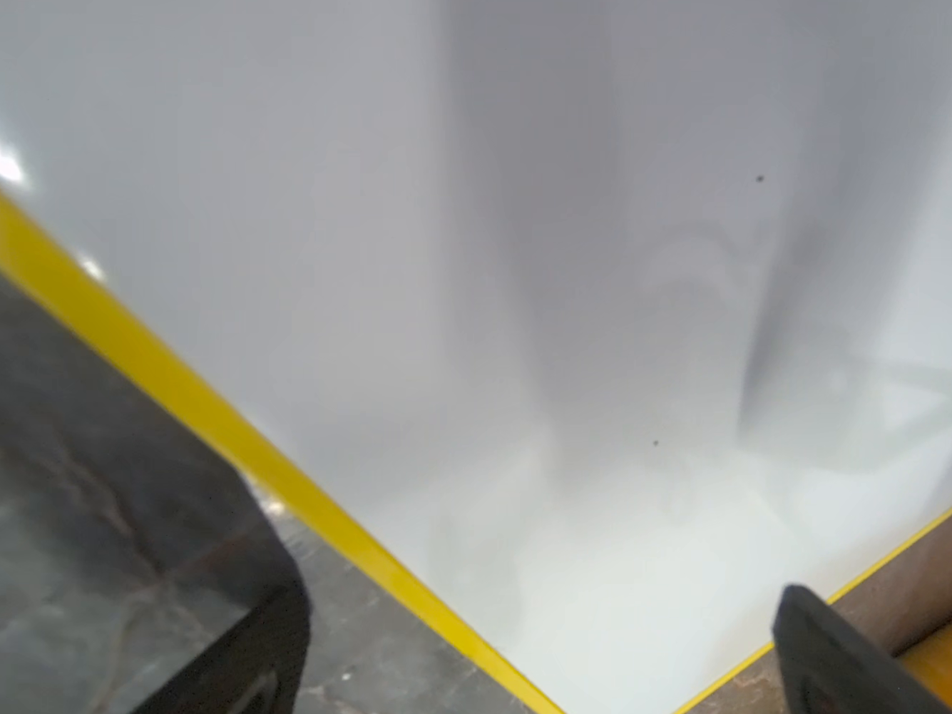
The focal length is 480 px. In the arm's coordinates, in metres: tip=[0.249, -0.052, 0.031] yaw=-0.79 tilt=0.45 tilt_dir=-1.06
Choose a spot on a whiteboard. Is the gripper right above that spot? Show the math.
Whiteboard: pixel (502, 218)
Spot straight below the gripper: (490, 534)
Gap right in the image ≈ 0.005 m
Gap up in the image ≈ 0.069 m
Image right, in the arm's axes = (cos(yaw), sin(yaw)) = (cos(-0.79), sin(-0.79)) = (0.704, -0.710)
Image up, in the arm's axes = (-sin(yaw), cos(yaw)) = (0.710, 0.704)
Move = gap right × image right + gap up × image up = 0.005 × (0.704, -0.710) + 0.069 × (0.710, 0.704) = (0.053, 0.045) m
Target = tip + move = (0.249, -0.052) + (0.053, 0.045) = (0.302, -0.007) m
Distance to move = √(0.053² + 0.045²) = 0.070 m
Lined up (within 0.02 m)? 0.070 ≥ 0.02, so no
